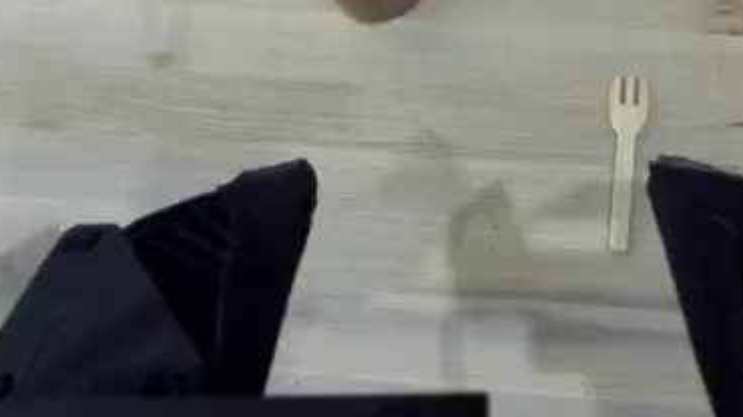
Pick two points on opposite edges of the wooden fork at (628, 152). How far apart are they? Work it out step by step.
Actual span ≈ 10.1 cm
Opposite edges: (628, 77), (628, 233)
Span in the image = 233 − 77 = 156 px
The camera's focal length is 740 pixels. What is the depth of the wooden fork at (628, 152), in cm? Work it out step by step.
Depth = focal length × actual span / span in the image = 740 × 10.1 / 156 = 47.9 cm
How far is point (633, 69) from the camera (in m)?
0.480
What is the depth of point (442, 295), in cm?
46.8
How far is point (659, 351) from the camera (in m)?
0.457
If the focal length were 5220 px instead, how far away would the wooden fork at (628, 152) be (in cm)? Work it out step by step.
Depth = focal length × actual span / span in the image = 5220 × 10.1 / 156 = 338.0 cm
